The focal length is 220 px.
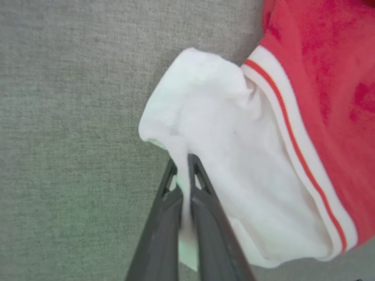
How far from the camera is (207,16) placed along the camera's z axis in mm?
119

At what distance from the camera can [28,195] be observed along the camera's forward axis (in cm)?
10.6

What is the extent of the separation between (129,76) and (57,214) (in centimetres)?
7.7

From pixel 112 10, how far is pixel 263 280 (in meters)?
0.19

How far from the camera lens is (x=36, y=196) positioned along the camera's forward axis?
10.7 cm

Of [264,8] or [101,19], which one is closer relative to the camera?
[101,19]

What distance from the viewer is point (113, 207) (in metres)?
0.12

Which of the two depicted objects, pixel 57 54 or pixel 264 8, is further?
pixel 264 8

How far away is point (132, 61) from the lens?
11.0 cm

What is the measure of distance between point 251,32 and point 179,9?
0.04 m

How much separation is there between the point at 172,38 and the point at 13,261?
13.8cm

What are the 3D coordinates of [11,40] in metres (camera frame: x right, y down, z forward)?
(-0.079, -0.045, 0.095)

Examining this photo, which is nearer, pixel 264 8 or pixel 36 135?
pixel 36 135

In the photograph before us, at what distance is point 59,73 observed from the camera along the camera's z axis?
10.2 cm

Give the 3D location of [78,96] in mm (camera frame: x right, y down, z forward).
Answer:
(-52, -21, 106)

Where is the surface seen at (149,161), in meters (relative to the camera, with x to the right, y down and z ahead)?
(-0.020, 0.011, 0.120)

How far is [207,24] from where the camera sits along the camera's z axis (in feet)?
0.39

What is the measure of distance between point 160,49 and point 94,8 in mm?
37

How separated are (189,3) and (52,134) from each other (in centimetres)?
9.7

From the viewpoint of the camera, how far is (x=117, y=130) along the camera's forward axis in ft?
0.37

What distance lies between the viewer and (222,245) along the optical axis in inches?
2.44
